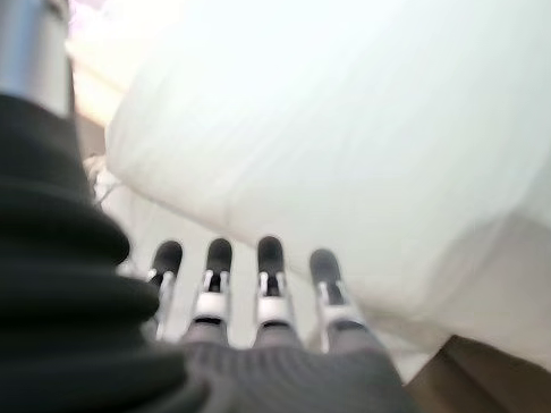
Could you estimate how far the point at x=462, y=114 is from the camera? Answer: 36.2 cm
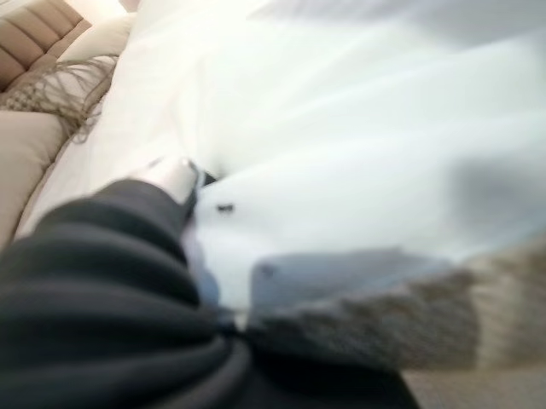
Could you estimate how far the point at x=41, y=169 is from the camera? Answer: 74.3 cm
